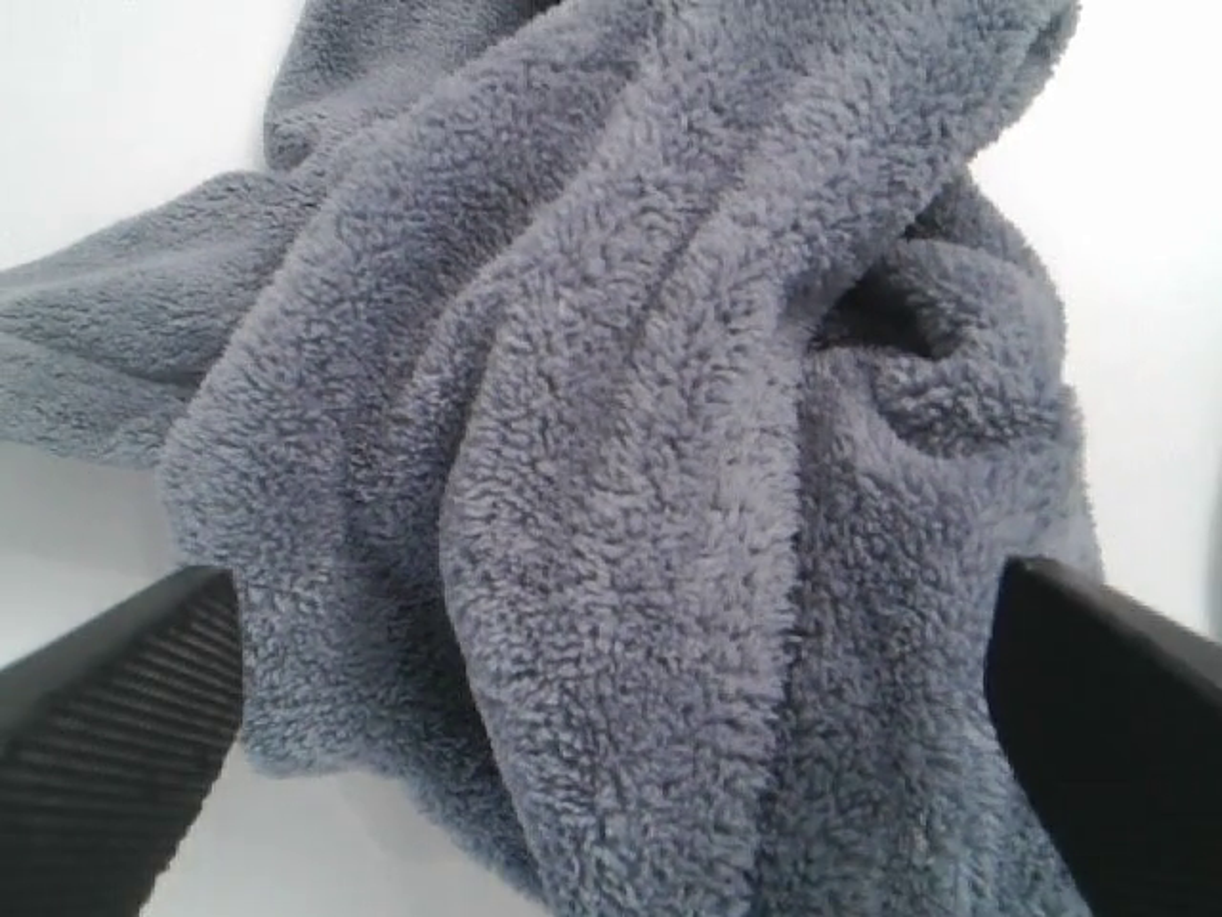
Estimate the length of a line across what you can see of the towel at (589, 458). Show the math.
Real size ≈ 20.1 cm
Edges: (100, 458), (1079, 458)
Size in the image = 1079 − 100 = 979 px
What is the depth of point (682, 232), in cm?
15.6
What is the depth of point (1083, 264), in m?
0.259
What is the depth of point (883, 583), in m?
0.143
